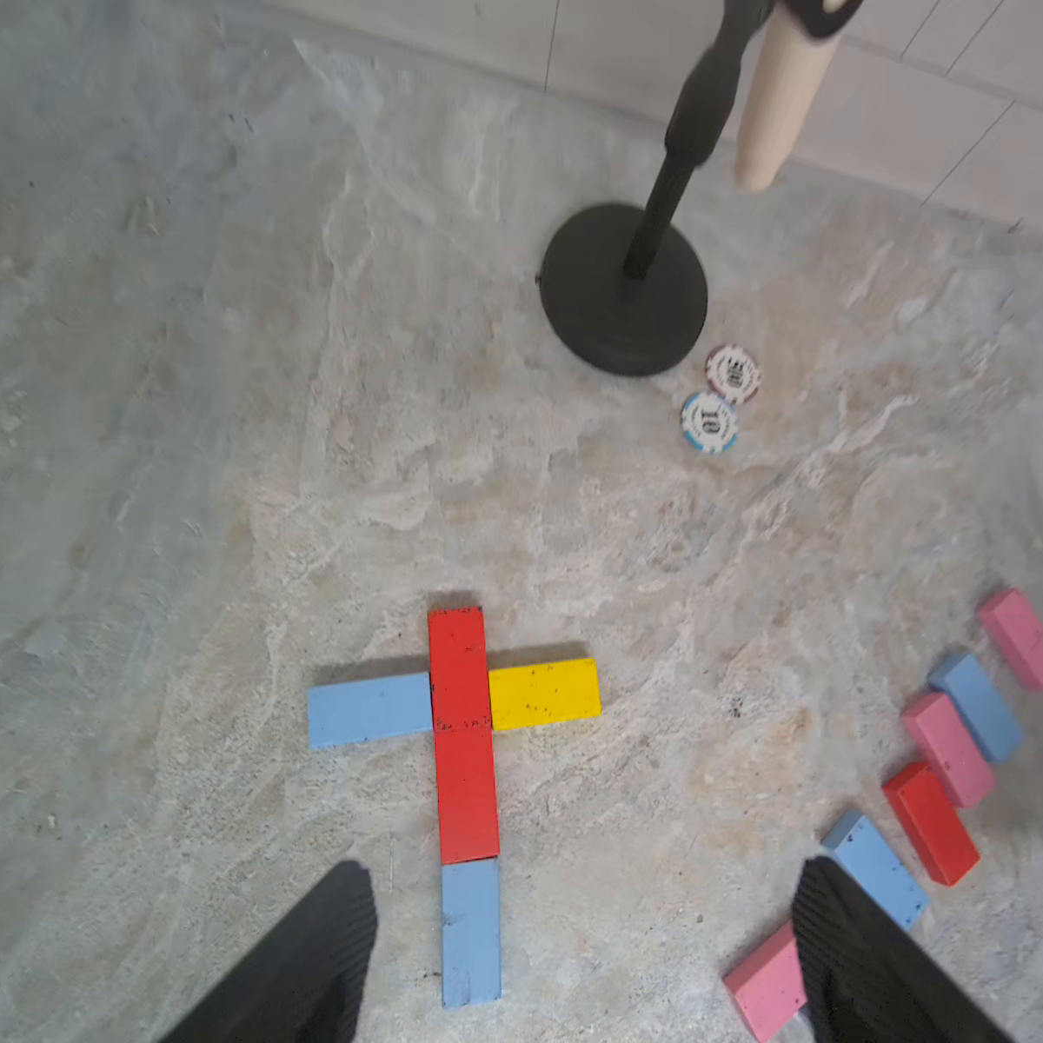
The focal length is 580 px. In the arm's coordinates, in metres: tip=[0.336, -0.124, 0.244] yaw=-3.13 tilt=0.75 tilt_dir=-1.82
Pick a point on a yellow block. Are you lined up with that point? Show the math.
Yellow block: pixel (550, 693)
Where the gripper would land if lowered straight down: (491, 763)
Offset right in the image ≈ 0.030 m
Offset up in the image ≈ 0.033 m
Image right, in the arm's axes = (cos(yaw), sin(yaw)) = (cos(-3.13), sin(-3.13)) = (-1.000, -0.012)
Image up, in the arm's axes = (-sin(yaw), cos(yaw)) = (0.012, -1.000)
Move = offset right × image right + offset up × image up = 0.030 × (-1.000, -0.012) + 0.033 × (0.012, -1.000) = (-0.030, -0.033) m
Target = tip + move = (0.336, -0.124) + (-0.030, -0.033) = (0.306, -0.157) m
Distance to move = √((-0.030)² + (-0.033)²) = 0.045 m
Lined up (within 0.02 m)? 0.045 ≥ 0.02, so no
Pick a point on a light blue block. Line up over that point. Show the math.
Light blue block: pixel (961, 679)
Where the gripper would land if lowered straight down: (491, 763)
Offset right in the image ≈ 0.290 m
Offset up in the image ≈ 0.040 m
Image right, in the arm's axes = (cos(yaw), sin(yaw)) = (cos(-3.13), sin(-3.13)) = (-1.000, -0.012)
Image up, in the arm's axes = (-sin(yaw), cos(yaw)) = (0.012, -1.000)
Move = offset right × image right + offset up × image up = 0.290 × (-1.000, -0.012) + 0.040 × (0.012, -1.000) = (-0.290, -0.043) m
Target = tip + move = (0.336, -0.124) + (-0.290, -0.043) = (0.046, -0.167) m
Distance to move = √((-0.290)² + (-0.043)²) = 0.293 m
Lined up before the move (within 0.02 m)? 0.293 ≥ 0.02, so no
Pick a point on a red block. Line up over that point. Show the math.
Red block: pixel (920, 806)
Where the gripper would land if lowered straight down: (491, 763)
Offset right in the image ≈ 0.252 m
Offset up in the image ≈ -0.029 m
Image right, in the arm's axes = (cos(yaw), sin(yaw)) = (cos(-3.13), sin(-3.13)) = (-1.000, -0.012)
Image up, in the arm's axes = (-sin(yaw), cos(yaw)) = (0.012, -1.000)
Move = offset right × image right + offset up × image up = 0.252 × (-1.000, -0.012) + (-0.029) × (0.012, -1.000) = (-0.252, 0.026) m
Target = tip + move = (0.336, -0.124) + (-0.252, 0.026) = (0.084, -0.098) m
Distance to move = √((-0.252)² + 0.026²) = 0.253 m
Lined up before the move (within 0.02 m)? 0.253 ≥ 0.02, so no
